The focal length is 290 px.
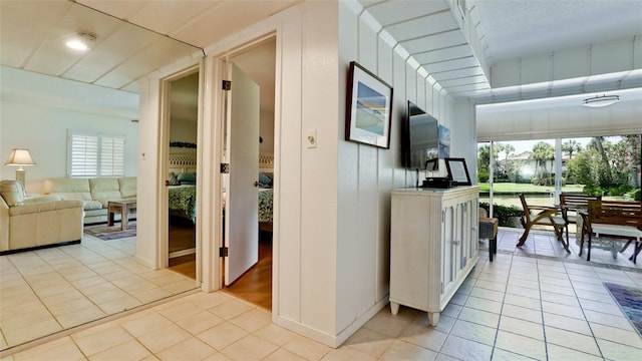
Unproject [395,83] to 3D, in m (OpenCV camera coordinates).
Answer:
(0.66, -0.86, 2.56)

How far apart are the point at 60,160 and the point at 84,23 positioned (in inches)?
168

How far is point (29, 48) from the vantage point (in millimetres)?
2666

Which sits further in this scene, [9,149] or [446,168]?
[9,149]

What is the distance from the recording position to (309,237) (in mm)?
1899

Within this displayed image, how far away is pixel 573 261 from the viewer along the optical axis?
3559 mm

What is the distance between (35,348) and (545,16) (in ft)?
16.1

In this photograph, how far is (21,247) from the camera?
368cm

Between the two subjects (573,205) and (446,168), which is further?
(573,205)

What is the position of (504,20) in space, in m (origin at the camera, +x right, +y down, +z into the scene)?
(1.87, -1.63, 2.95)

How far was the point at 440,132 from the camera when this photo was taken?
137 inches

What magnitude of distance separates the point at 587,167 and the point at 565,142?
22.0 inches

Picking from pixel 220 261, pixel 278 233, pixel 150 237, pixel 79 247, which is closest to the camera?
pixel 278 233

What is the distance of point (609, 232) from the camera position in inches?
138

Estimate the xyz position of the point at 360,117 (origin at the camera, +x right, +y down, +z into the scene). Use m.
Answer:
(0.27, -0.43, 1.97)

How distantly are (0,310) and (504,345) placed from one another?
3.56m

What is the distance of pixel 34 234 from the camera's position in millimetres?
3789

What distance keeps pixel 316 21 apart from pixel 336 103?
568 mm

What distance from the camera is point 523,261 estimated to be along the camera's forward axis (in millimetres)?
3586

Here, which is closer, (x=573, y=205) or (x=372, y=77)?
(x=372, y=77)

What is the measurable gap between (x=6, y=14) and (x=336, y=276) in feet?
10.4

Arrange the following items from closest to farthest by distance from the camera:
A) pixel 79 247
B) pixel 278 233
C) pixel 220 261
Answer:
pixel 278 233, pixel 220 261, pixel 79 247

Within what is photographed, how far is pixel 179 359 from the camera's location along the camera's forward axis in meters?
1.63
